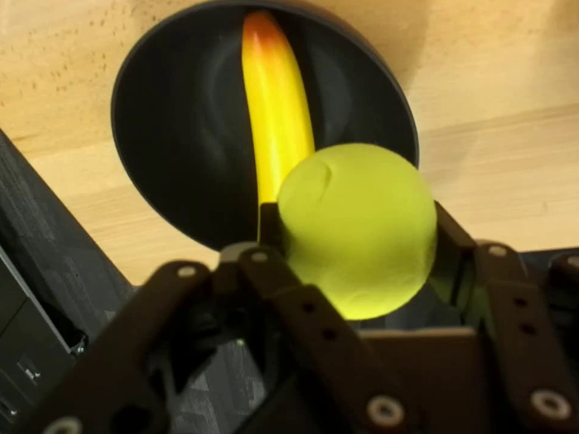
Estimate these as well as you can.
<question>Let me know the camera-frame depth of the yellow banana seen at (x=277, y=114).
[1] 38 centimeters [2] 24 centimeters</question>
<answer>2</answer>
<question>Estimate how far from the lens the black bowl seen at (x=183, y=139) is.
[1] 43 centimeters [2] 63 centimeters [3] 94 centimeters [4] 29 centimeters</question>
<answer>4</answer>
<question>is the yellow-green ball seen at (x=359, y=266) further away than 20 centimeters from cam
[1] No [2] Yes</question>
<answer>1</answer>
